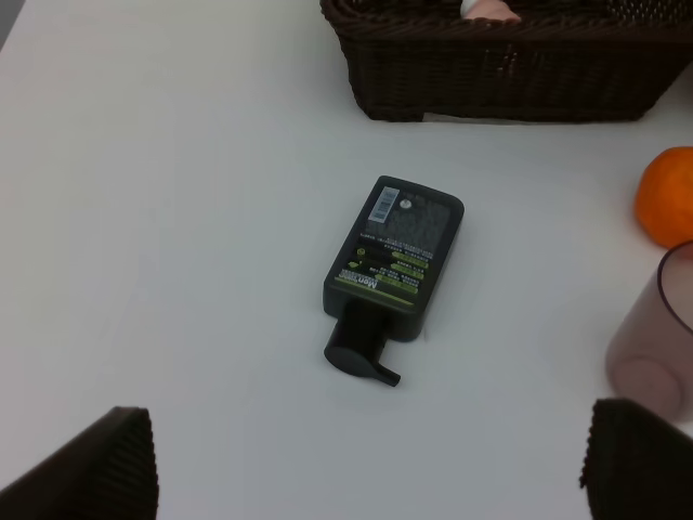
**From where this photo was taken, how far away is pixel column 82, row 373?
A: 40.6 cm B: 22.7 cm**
A

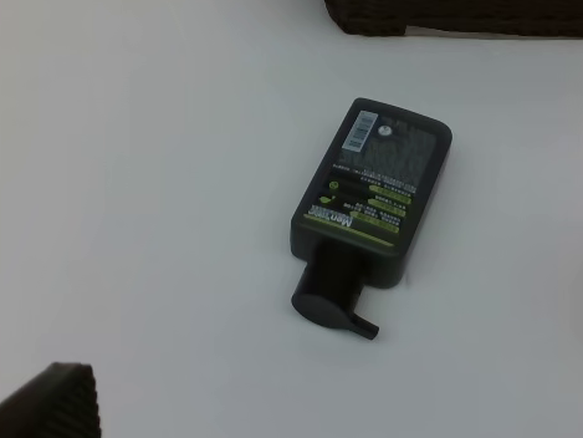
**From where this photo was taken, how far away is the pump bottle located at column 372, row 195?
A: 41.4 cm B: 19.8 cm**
A

